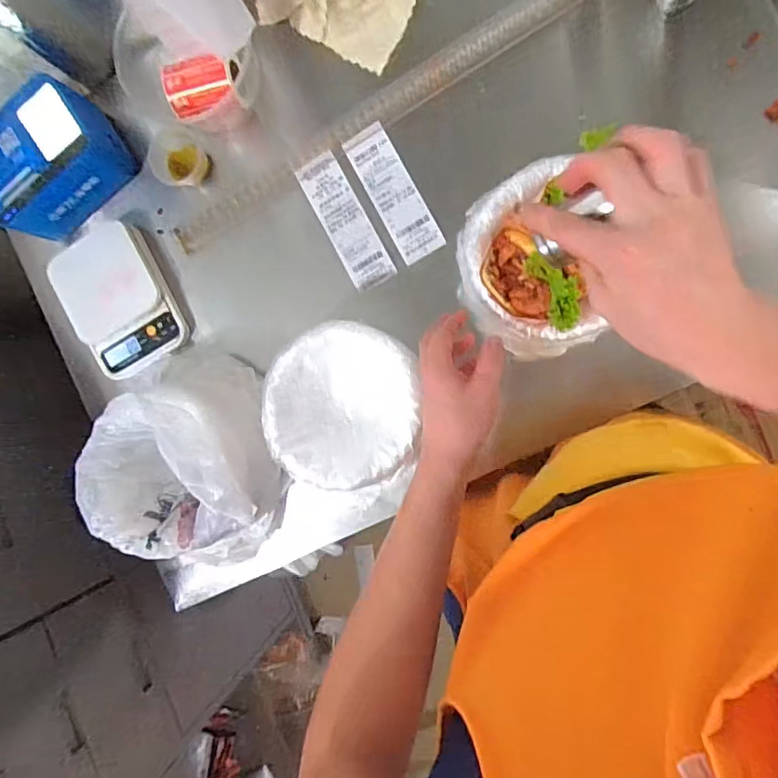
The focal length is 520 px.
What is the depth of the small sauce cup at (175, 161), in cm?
68.1
